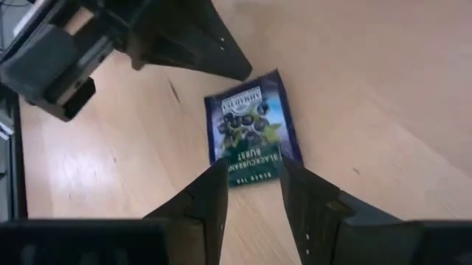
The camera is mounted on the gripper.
How far is the dark blue-and-green tea sachet located at (251,125) from the end of the gripper fingers? -> About 5.8 cm.
